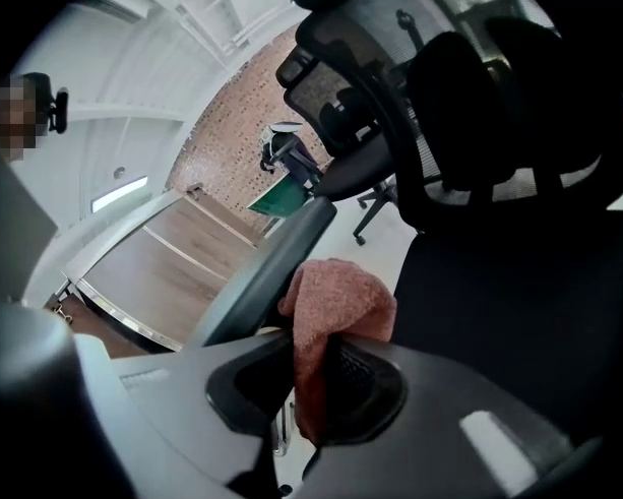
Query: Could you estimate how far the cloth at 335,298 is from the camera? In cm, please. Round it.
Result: 9 cm
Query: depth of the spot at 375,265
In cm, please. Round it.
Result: 81 cm
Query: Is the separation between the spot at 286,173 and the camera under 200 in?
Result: yes
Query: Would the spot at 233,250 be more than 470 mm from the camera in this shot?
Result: yes
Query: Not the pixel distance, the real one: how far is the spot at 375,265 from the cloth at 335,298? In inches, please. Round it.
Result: 31 in
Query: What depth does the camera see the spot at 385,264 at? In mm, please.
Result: 766 mm
